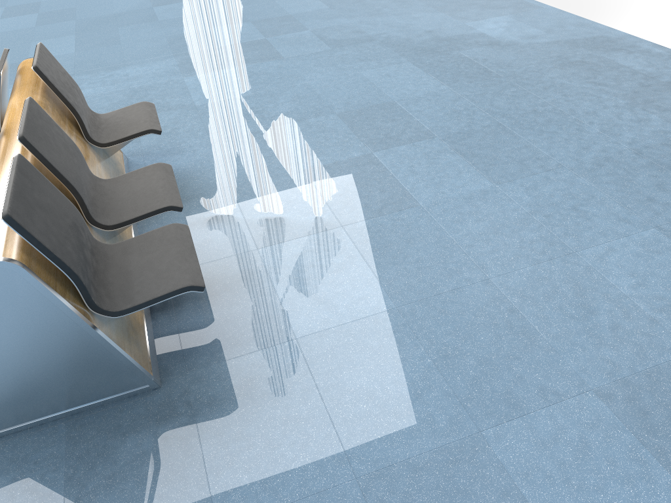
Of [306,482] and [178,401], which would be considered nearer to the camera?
[306,482]

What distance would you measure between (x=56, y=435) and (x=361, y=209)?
6.36ft

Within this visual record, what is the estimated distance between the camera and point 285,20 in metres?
6.70

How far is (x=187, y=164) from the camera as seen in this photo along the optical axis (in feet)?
13.2

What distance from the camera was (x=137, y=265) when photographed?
247 cm

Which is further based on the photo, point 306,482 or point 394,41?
point 394,41

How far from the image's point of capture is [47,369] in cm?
220

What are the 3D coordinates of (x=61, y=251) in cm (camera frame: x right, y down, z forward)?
(-99, 0, 210)

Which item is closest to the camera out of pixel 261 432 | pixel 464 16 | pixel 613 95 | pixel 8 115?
pixel 261 432

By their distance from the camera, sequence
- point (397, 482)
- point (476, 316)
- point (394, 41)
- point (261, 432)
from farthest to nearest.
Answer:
1. point (394, 41)
2. point (476, 316)
3. point (261, 432)
4. point (397, 482)

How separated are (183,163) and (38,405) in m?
2.15

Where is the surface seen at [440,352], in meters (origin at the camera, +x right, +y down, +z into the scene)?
(0.44, 0.43, 2.47)

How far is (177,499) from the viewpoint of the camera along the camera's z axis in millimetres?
2020

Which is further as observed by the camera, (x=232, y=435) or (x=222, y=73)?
(x=222, y=73)

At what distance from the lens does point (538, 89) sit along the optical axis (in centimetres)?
459

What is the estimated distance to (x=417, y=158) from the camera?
3836 mm

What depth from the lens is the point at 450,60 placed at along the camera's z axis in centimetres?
525

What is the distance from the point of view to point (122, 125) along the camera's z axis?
3.66 meters

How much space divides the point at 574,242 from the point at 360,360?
53.1 inches

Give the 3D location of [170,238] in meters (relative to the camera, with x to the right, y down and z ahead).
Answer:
(-0.73, -0.06, 2.58)

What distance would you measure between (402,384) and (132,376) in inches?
43.0

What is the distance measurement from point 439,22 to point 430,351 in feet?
15.5

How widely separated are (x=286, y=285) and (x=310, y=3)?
5402 millimetres
